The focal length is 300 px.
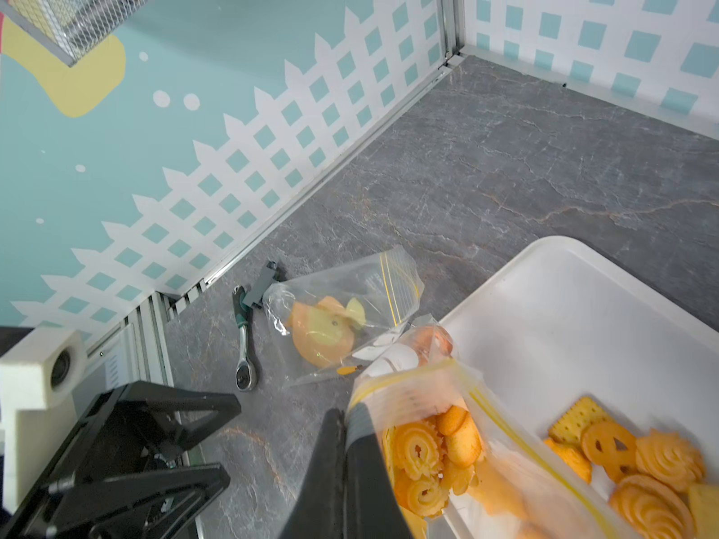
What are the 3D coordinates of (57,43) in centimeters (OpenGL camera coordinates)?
(-23.8, 16.6, -21.8)

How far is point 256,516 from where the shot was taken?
0.340m

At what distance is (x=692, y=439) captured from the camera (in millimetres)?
259

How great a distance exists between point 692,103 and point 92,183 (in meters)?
0.774

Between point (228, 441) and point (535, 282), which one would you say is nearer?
point (535, 282)

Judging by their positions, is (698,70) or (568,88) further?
(568,88)

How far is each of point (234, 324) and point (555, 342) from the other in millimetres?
416

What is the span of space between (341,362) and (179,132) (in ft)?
1.244

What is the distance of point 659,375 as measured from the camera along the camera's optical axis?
0.281 meters

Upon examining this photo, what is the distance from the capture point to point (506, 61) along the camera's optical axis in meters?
0.515

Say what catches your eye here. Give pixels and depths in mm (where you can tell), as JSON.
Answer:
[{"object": "ratchet wrench", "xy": [242, 345], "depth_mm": 426}, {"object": "ziploc bag", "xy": [454, 410]}]

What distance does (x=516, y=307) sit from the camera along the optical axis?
1.115 feet

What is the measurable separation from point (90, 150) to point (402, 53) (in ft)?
1.701

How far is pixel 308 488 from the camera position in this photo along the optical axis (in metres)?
0.068

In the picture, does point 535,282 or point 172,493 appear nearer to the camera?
point 172,493

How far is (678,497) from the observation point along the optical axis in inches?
9.35

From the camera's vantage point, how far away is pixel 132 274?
50.5cm

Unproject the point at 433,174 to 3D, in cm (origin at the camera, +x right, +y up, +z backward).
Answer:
(10.9, 13.2, -45.3)
